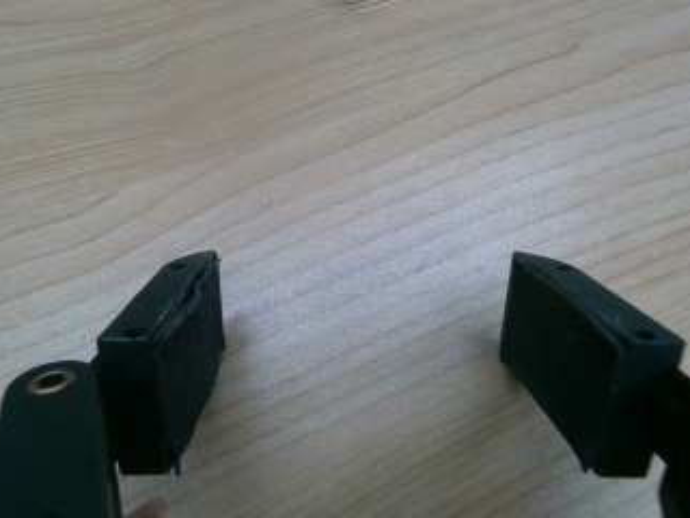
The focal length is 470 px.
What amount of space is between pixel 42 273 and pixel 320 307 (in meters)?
0.070

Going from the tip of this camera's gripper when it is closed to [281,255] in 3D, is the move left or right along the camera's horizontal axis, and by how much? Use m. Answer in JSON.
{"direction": "left", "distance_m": 0.019}

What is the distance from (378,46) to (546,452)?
13.1 centimetres

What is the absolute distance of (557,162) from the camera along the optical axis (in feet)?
0.450

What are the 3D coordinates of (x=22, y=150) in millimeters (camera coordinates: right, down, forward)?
(-95, -32, 131)

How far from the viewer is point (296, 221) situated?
12.3cm

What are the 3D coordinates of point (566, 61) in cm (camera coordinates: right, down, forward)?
(7.3, -6.6, 15.9)

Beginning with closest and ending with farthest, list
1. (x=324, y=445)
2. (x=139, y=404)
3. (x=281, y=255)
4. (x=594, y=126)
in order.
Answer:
1. (x=139, y=404)
2. (x=324, y=445)
3. (x=281, y=255)
4. (x=594, y=126)

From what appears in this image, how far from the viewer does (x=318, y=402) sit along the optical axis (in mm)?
101

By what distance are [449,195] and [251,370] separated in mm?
70

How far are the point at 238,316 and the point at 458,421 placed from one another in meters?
0.054

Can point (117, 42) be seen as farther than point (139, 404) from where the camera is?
Yes

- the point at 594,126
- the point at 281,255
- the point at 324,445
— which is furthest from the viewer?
the point at 594,126

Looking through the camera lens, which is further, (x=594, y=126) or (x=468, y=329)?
(x=594, y=126)

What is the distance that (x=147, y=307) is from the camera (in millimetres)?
70

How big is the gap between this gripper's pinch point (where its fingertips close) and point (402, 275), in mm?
12

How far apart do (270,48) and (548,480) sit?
147mm

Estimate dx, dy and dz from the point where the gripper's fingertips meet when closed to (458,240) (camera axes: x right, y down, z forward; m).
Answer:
(0.026, -0.012, 0.009)

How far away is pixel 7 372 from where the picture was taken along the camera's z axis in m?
0.100

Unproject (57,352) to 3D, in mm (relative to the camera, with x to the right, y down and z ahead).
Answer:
(-66, 21, 103)

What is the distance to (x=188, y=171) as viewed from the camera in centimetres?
13.0

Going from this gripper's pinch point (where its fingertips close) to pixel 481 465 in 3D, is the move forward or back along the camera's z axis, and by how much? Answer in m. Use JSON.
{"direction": "back", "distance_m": 0.018}

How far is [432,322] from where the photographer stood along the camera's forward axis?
11.1 centimetres

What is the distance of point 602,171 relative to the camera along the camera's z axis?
136 millimetres

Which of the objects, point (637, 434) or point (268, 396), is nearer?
point (637, 434)

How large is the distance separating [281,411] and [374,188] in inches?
2.51

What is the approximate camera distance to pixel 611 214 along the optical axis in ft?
0.423
